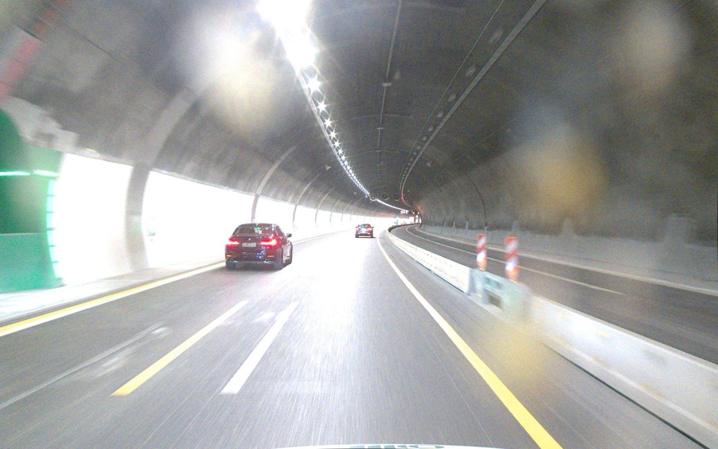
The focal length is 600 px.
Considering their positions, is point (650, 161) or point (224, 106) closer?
point (650, 161)

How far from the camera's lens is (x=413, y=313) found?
34.1 feet

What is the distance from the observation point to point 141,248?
18.9 metres

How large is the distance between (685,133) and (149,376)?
1645 cm

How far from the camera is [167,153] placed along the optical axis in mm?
20082

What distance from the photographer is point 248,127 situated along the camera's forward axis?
26.8 metres

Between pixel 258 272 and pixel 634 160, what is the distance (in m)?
13.3

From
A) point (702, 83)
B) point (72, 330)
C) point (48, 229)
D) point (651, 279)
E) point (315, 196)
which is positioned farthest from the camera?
point (315, 196)

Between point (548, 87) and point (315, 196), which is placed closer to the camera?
point (548, 87)

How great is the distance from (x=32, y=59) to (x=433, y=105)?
1005 inches

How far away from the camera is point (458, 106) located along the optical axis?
31495 millimetres

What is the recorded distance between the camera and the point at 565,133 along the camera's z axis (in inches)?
976

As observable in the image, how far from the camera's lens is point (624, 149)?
2128 cm

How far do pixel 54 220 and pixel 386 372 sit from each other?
10414 millimetres

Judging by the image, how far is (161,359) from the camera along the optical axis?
6.81 metres

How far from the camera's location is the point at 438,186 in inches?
2697

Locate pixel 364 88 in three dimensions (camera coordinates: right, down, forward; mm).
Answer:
(-48, -6450, 30879)

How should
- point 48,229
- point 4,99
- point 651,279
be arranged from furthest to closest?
point 651,279 → point 48,229 → point 4,99

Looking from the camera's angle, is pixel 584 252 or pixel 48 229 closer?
pixel 48 229

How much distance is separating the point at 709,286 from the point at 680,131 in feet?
15.9

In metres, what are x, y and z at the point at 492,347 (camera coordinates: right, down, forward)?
(1.62, 1.53, 7.66)

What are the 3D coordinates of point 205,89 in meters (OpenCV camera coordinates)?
(-5.06, -3.98, 19.25)

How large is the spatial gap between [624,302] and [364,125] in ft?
106
